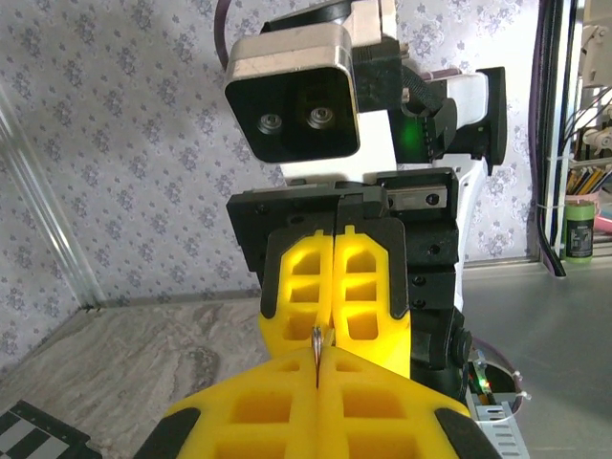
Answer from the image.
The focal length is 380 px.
* **distance camera to the spot at [266, 270]:** 14 cm
* **the spot at [275, 88] depth (from camera):** 12 cm
* **the spot at [200, 296] minus the spot at [579, 436] depth:** 48 cm
* **depth reading for the spot at [110, 98]:** 72 cm
* **the spot at [124, 201] z distance from camera:** 81 cm
* **camera range to the spot at [119, 154]:** 76 cm
